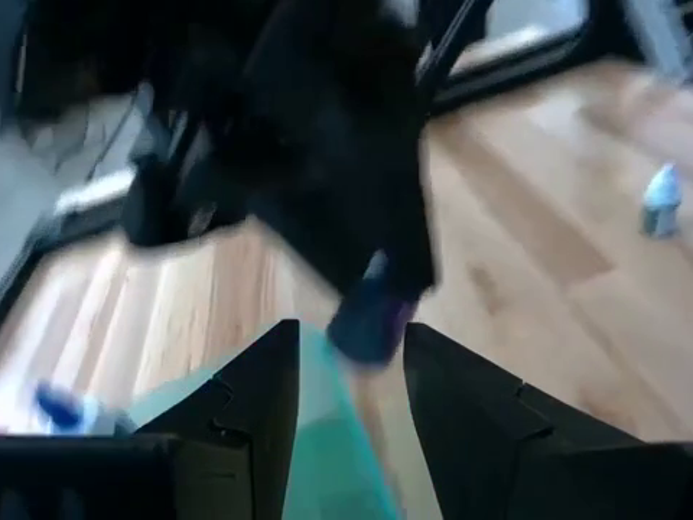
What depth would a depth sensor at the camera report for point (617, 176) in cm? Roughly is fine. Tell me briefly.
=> About 39 centimeters.
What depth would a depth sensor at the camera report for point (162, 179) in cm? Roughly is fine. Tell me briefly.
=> About 17 centimeters.
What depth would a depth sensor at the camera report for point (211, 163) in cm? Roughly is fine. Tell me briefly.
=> About 15 centimeters.
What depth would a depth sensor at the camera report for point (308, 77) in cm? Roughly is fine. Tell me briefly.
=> About 12 centimeters.
